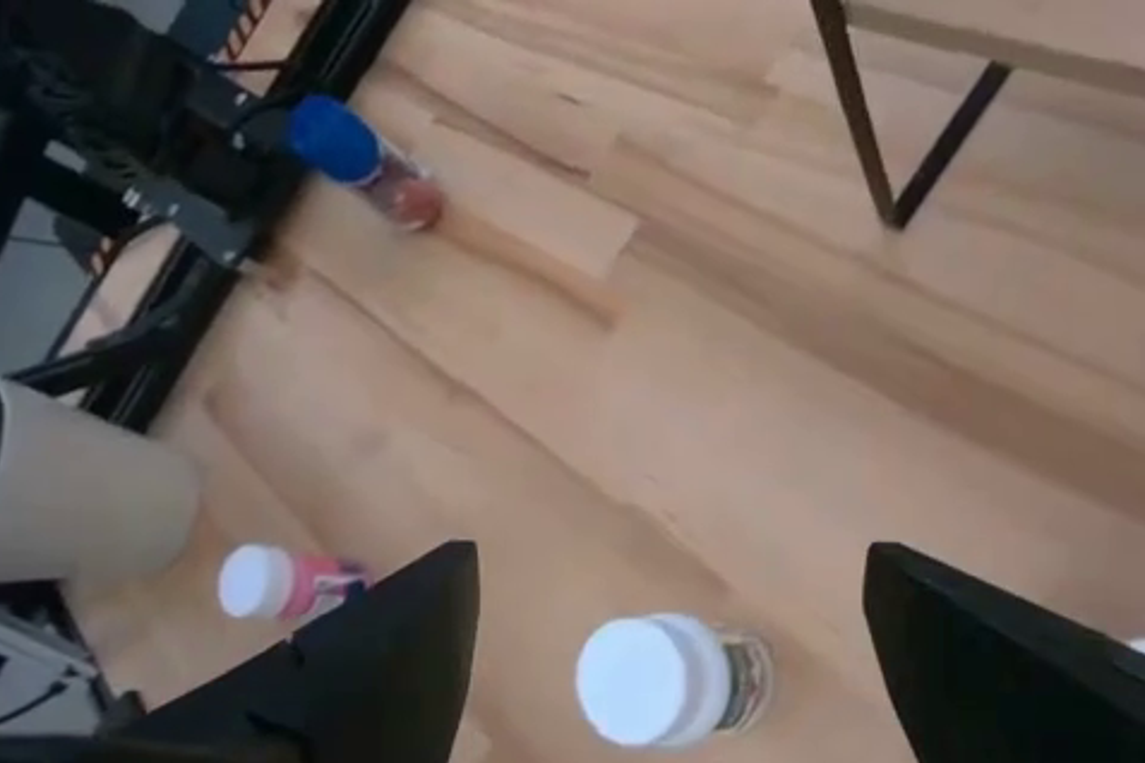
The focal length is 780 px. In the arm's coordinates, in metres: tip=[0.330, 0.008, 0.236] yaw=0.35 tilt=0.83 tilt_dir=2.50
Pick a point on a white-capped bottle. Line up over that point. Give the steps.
White-capped bottle: at (658, 680)
Spot straight below the gripper: (946, 647)
Gap right in the picture ~ -0.080 m
Gap up in the picture ~ -0.013 m
Picture right, in the arm's axes = (cos(yaw), sin(yaw)) = (cos(0.35), sin(0.35)) = (0.939, 0.343)
Picture up, in the arm's axes = (-sin(yaw), cos(yaw)) = (-0.343, 0.939)
Move = gap right * picture right + gap up * picture up = -0.080 * (0.939, 0.343) + (-0.013) * (-0.343, 0.939) = (-0.071, -0.040) m
New position = tip + move = (0.330, 0.008) + (-0.071, -0.040) = (0.259, -0.032) m
Length of the move = sqrt((-0.071)**2 + (-0.040)**2) = 0.081 m
Lined up before the move (within 0.02 m)? 0.081 >= 0.02, so no
